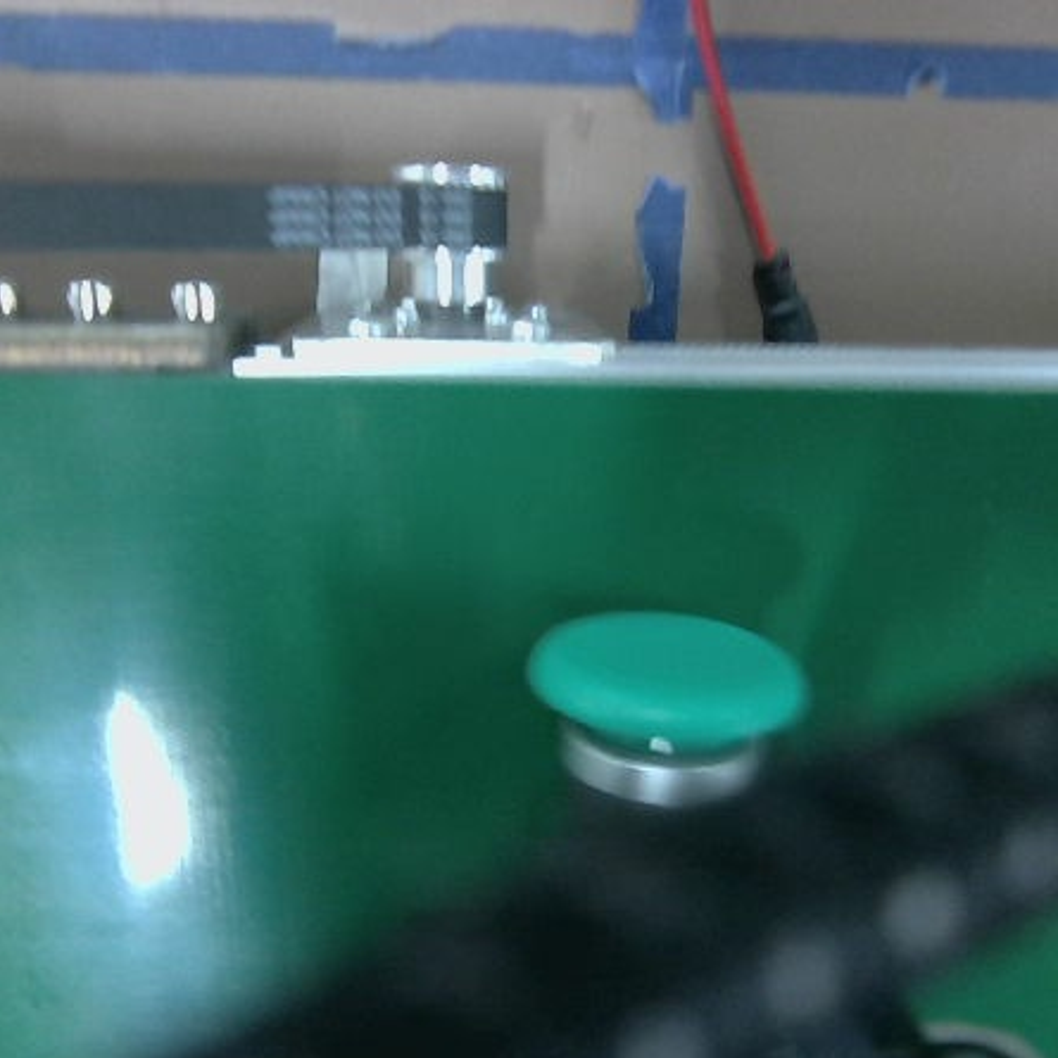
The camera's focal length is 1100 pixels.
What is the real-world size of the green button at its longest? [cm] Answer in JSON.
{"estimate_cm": 4.1}
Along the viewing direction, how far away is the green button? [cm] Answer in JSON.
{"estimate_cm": 15.9}
